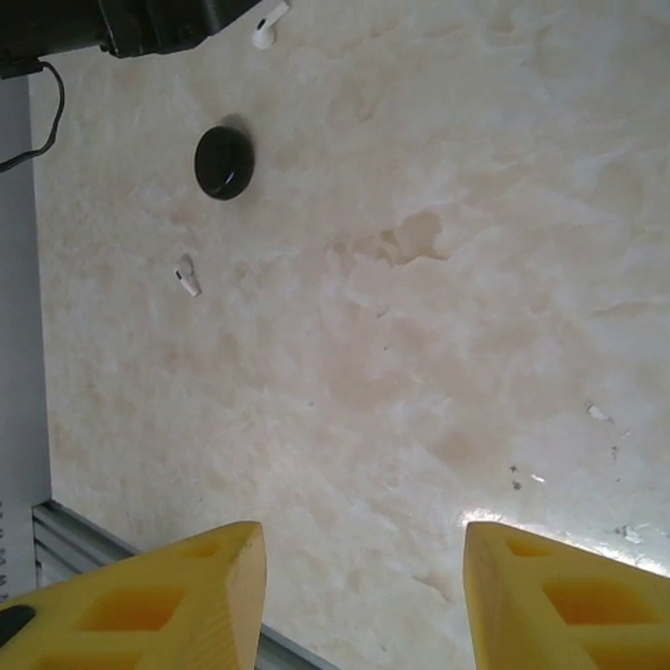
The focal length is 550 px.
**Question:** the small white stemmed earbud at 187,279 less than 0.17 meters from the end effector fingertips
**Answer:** no

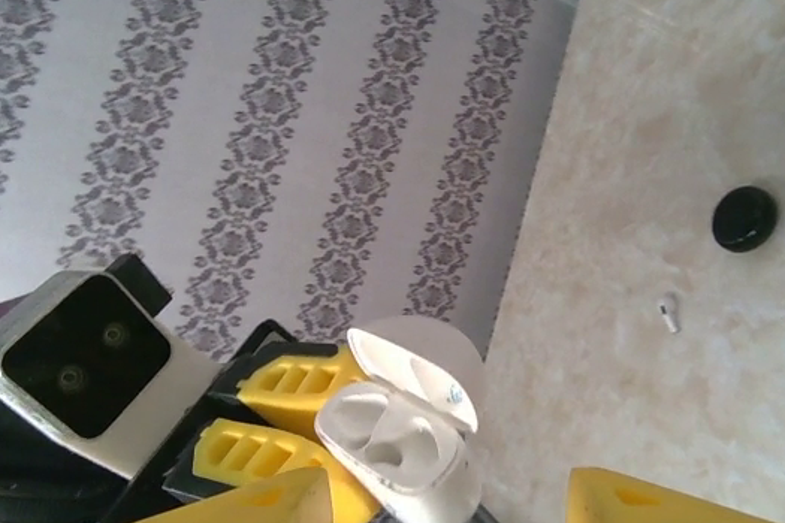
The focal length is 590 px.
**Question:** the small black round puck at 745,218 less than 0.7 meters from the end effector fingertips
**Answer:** yes

